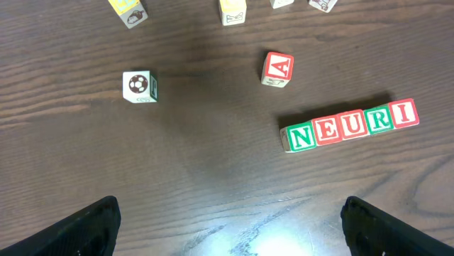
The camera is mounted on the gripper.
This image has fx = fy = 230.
Work out how far left or right the red-and-green cube row NEURI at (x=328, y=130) is from the claw. (Unit: millimeters)

right 112 millimeters

Along the approach direction, how far must the gripper still advance to reach the red-and-green cube row NEURI? (Unit: millimeters)

159 millimeters

